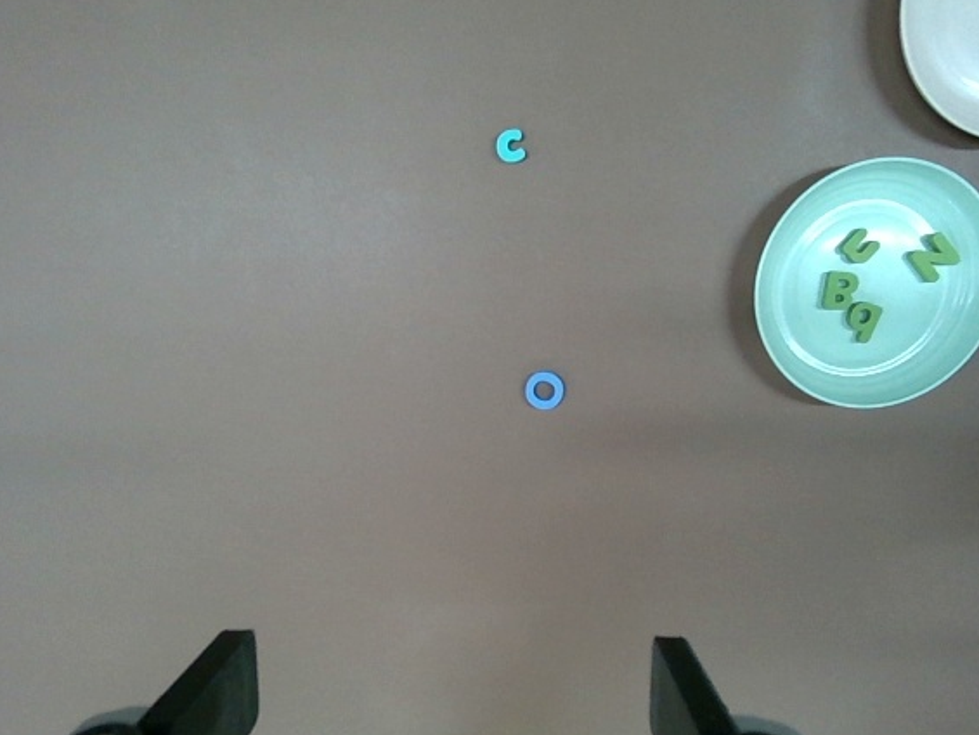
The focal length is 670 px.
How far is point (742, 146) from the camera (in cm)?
53.7
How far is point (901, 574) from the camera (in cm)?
62.0
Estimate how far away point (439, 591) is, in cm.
63.5
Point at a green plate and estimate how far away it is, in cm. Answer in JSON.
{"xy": [879, 285], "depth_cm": 55.4}
